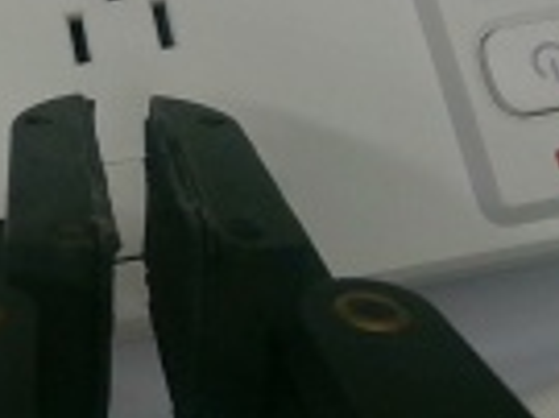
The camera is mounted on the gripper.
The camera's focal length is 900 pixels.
Q1. Which is nearer in depth, pixel (60, 341) or pixel (151, 31)?
Options: pixel (60, 341) | pixel (151, 31)
A1. pixel (60, 341)

Q2. Which is nearer in depth, pixel (229, 26) or pixel (254, 217)?
Options: pixel (229, 26) | pixel (254, 217)
A2. pixel (254, 217)

Q3. What depth does the camera see pixel (188, 283) at?
Options: 125 millimetres | 83 millimetres
A3. 83 millimetres

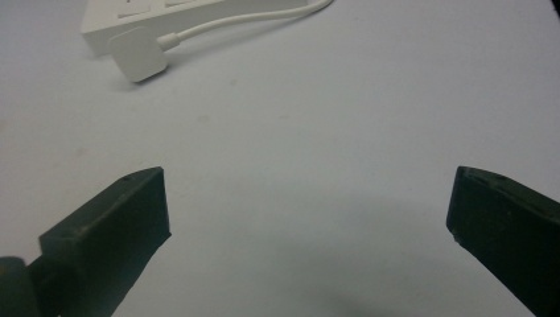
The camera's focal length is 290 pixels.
Q4. Which is nearer in depth, pixel (358, 284) or pixel (119, 29)?
Options: pixel (119, 29) | pixel (358, 284)
A4. pixel (358, 284)

Q5. Which is nearer in depth, pixel (333, 287) or pixel (503, 27)?
Options: pixel (333, 287) | pixel (503, 27)
A5. pixel (333, 287)

Q6. What depth does the camera see pixel (264, 222) at?
Options: 157 millimetres | 301 millimetres
A6. 157 millimetres

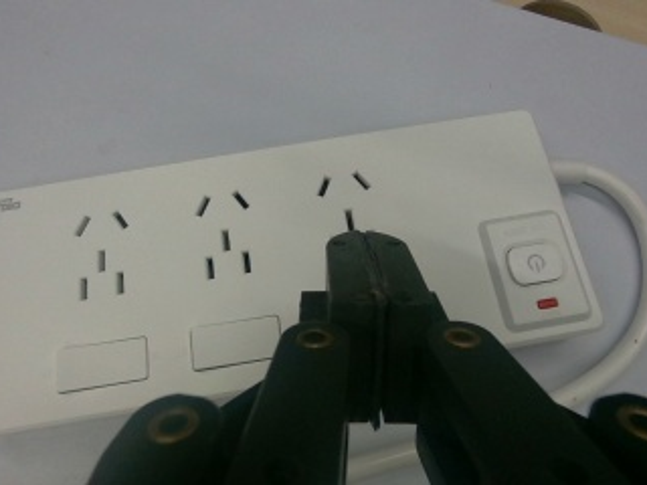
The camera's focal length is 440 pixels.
Q7. What depth does the camera see pixel (431, 267) at?
Options: 148 millimetres | 272 millimetres
A7. 148 millimetres

